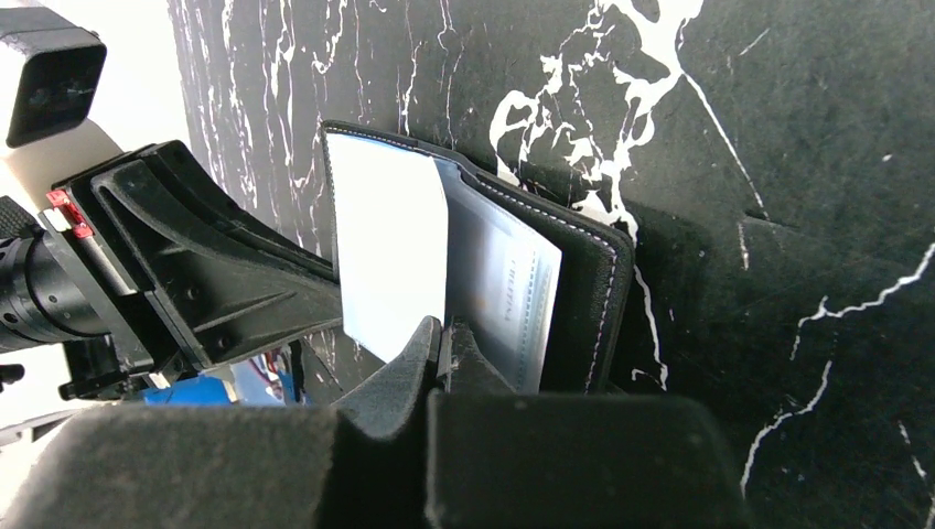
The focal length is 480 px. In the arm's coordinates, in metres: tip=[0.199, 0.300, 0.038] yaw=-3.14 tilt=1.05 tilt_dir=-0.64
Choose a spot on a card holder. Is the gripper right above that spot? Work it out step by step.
Card holder: pixel (595, 272)
Spot straight below the gripper: (480, 314)
Gap right in the image ≈ 0.040 m
Gap up in the image ≈ 0.025 m
Image right, in the arm's axes = (cos(yaw), sin(yaw)) = (cos(-3.14), sin(-3.14)) = (-1.000, -0.002)
Image up, in the arm's axes = (-sin(yaw), cos(yaw)) = (0.002, -1.000)
Move = gap right * image right + gap up * image up = 0.040 * (-1.000, -0.002) + 0.025 * (0.002, -1.000) = (-0.040, -0.025) m
New position = tip + move = (0.199, 0.300) + (-0.040, -0.025) = (0.159, 0.275) m
Distance to move = sqrt((-0.040)^2 + (-0.025)^2) = 0.047 m
Lined up (within 0.02 m)? 0.047 >= 0.02, so no
